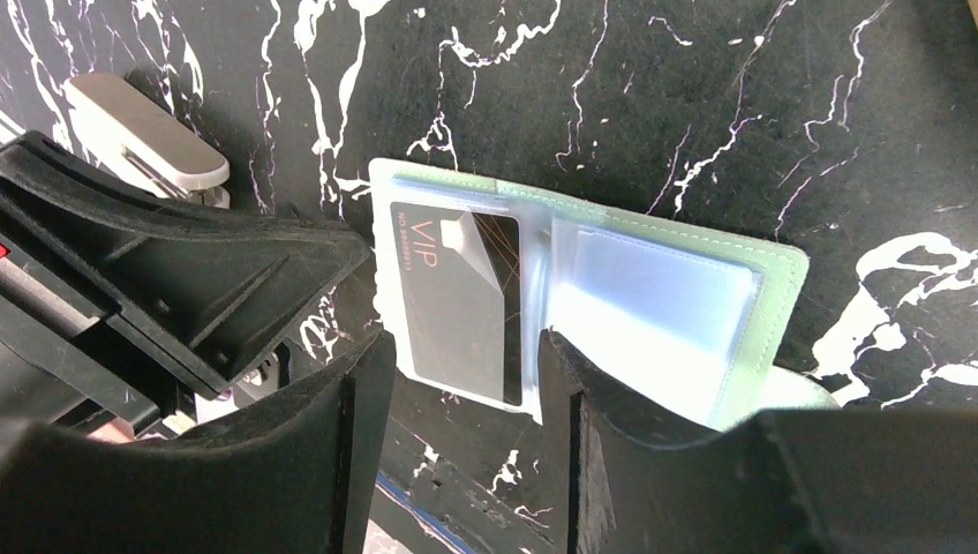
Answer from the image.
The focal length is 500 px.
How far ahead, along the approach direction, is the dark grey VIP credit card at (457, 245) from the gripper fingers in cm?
4.8 cm
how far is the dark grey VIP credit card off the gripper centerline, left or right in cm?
0.4 cm left
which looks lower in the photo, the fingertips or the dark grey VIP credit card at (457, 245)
the fingertips
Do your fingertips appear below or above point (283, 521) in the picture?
above
